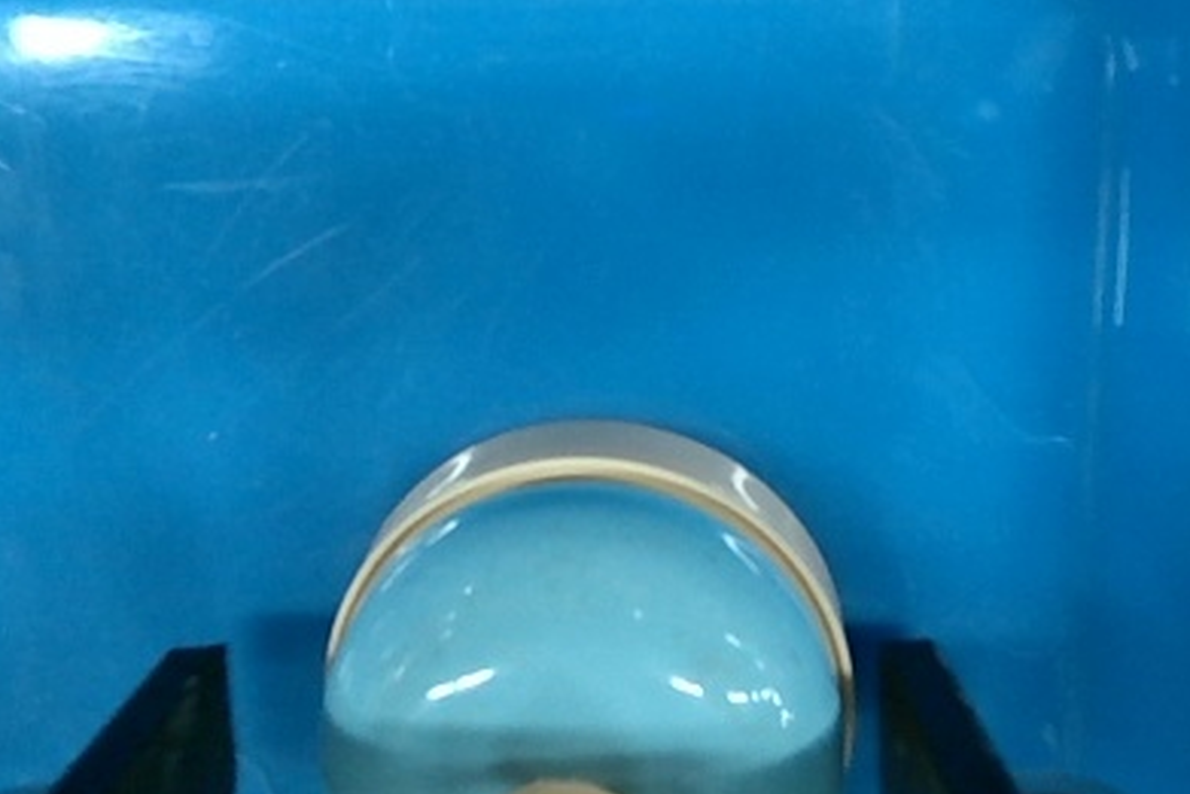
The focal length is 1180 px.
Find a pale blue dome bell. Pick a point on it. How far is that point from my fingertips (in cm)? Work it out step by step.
Where the fingertips would meet: at (553, 670), depth ≈ 16.4 cm
Pale blue dome bell: at (591, 695), depth ≈ 11.7 cm
Forward = object depth - fingertip depth = 11.7 - 16.4 = -4.7 cm
Right of the fingertips ≈ 0.7 cm
Down from the fingertips ≈ -1.4 cm
Distance = √(forward² + right² + down²) = √((-4.7)² + 0.7² + (-1.4)²) = 5.0 cm
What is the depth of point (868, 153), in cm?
14.0
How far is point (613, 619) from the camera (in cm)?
12.0
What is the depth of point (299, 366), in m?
0.148
